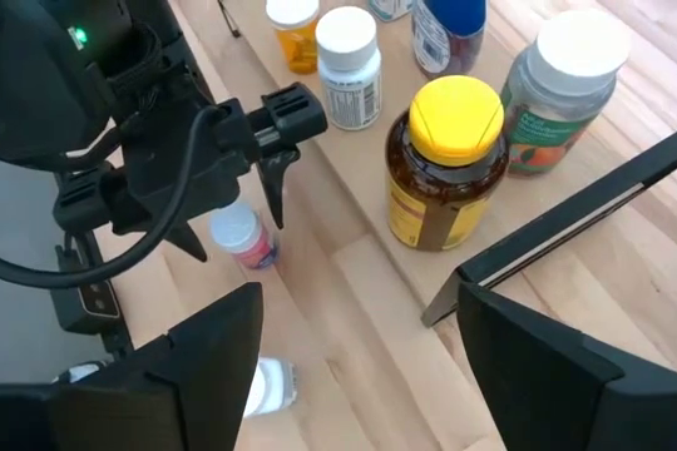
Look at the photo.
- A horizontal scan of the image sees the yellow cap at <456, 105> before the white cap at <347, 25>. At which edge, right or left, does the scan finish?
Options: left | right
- left
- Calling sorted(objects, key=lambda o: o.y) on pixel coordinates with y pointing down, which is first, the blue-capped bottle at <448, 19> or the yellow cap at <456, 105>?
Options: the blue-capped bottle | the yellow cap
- the blue-capped bottle
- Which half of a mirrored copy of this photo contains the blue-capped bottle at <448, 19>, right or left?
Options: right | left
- left
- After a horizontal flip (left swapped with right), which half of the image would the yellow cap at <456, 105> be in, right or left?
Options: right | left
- left
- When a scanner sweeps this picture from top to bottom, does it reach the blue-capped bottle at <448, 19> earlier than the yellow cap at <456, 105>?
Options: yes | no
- yes
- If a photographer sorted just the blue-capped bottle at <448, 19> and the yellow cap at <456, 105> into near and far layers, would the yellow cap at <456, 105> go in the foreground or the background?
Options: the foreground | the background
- the foreground
